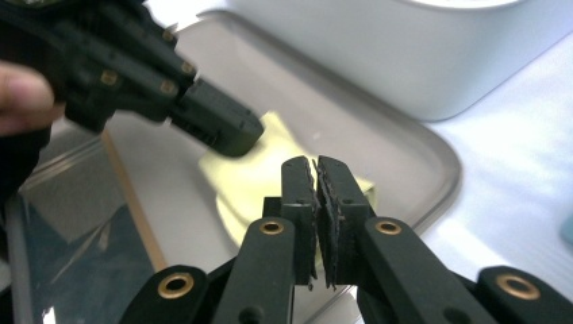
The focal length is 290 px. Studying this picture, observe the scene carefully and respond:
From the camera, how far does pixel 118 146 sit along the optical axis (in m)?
0.22

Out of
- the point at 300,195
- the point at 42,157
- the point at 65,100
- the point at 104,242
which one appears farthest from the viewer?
the point at 42,157

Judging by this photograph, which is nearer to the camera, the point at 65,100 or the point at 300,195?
the point at 300,195

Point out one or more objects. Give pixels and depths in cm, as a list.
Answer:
- sock (270, 178): 12.5 cm

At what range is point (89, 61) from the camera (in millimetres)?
111

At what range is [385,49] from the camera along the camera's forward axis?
0.567 ft

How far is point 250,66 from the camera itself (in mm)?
258

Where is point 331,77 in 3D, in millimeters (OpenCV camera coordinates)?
(36, -66, 229)

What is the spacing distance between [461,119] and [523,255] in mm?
91

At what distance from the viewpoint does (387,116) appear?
197 millimetres

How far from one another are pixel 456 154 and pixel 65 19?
203mm

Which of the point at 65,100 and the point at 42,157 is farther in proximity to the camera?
the point at 42,157

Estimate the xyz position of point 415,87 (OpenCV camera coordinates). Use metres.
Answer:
(0.077, -0.045, 0.174)

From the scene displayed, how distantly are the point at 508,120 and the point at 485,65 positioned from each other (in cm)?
5.0

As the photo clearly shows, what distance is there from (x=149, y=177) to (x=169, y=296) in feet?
0.52

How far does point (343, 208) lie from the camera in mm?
69

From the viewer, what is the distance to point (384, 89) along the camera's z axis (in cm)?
19.5

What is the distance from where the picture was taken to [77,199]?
18.9cm
